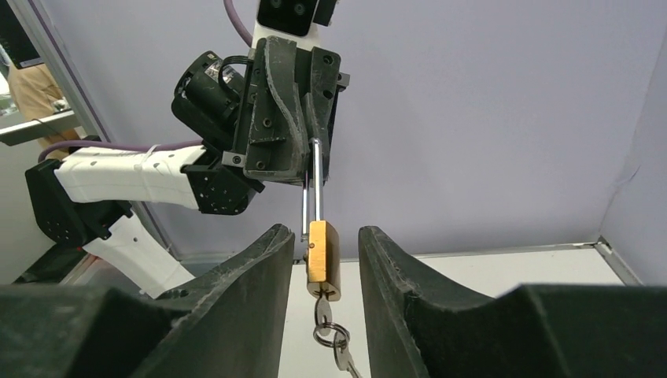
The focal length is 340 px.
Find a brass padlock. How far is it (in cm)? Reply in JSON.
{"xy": [322, 263], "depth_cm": 13.0}
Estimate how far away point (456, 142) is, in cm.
65.6
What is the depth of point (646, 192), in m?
0.603
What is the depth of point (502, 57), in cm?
56.4
